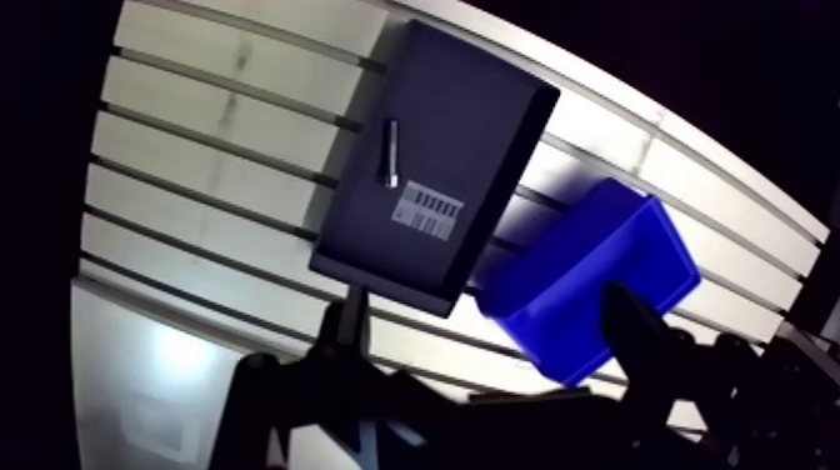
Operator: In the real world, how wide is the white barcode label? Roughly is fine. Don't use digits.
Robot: Four centimetres
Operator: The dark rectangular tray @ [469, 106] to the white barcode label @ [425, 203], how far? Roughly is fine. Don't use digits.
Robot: Eight centimetres
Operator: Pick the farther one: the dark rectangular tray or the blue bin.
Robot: The blue bin
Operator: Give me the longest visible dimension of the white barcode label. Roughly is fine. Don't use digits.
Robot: Five centimetres
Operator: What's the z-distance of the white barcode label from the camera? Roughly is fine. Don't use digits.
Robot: Thirty-nine centimetres
